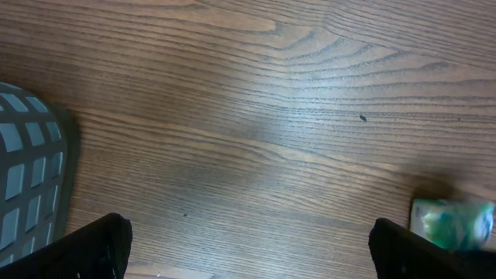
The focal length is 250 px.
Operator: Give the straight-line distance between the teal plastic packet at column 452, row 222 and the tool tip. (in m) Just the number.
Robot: 0.270
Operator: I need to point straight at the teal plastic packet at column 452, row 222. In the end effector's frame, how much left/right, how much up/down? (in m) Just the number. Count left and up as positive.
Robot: [-0.210, -0.116]
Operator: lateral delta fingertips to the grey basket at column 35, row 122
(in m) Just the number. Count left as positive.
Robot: 0.159
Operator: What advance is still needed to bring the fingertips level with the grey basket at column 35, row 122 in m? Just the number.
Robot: 0.102
